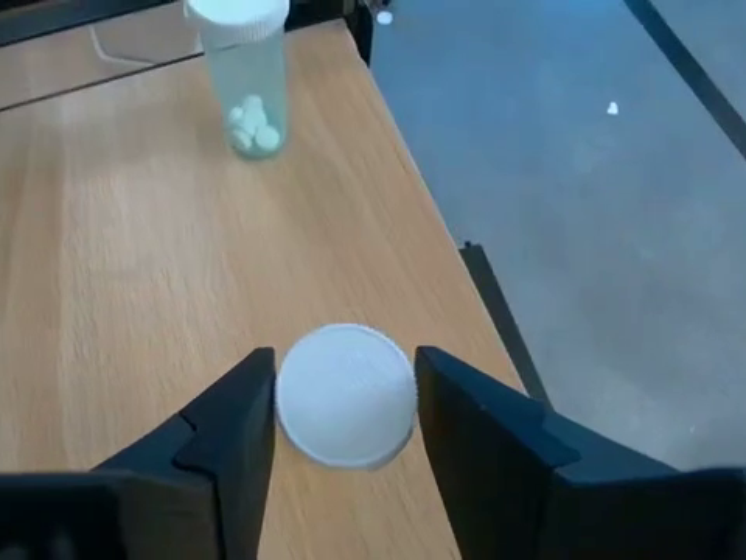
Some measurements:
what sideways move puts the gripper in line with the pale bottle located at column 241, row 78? Approximately 2.9cm to the left.
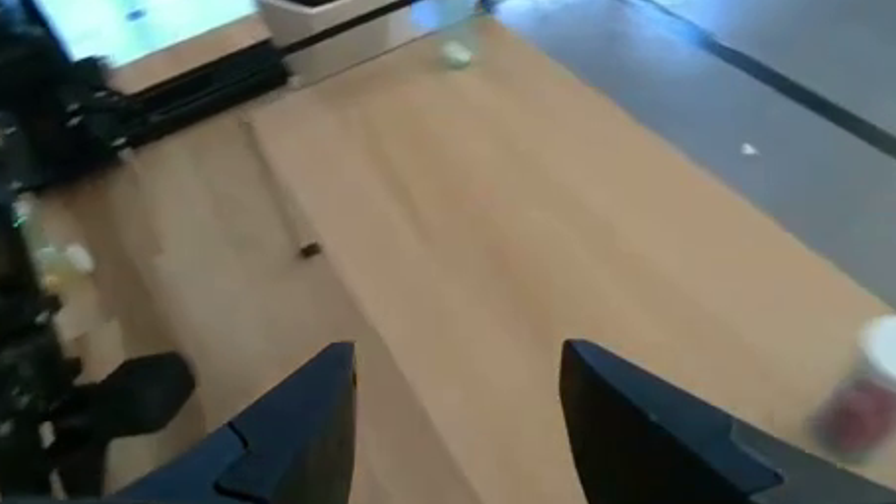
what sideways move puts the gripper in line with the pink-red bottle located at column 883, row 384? Approximately 13.8cm to the right.
